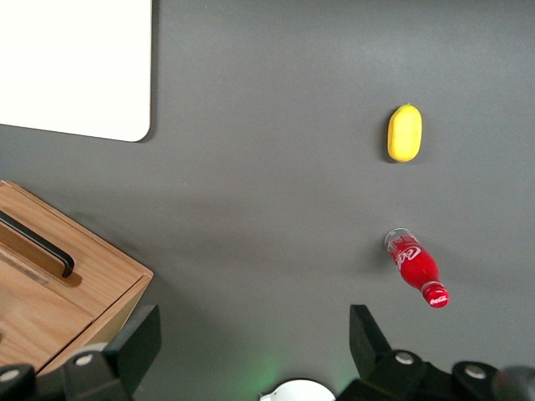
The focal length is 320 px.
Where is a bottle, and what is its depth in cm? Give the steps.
Pixel: (416, 266)
Edges: (405, 279), (432, 256)
Size in pixels = sqrt((432 - 405)**2 + (279 - 256)**2) = 35 px
Physical size ~ 5.1 cm
Depth = focal length * physical size / size in pixels = 320 * 5.1 / 35 = 46.6 cm
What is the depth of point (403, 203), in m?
0.555
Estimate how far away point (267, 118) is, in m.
0.538
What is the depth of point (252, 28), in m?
0.504
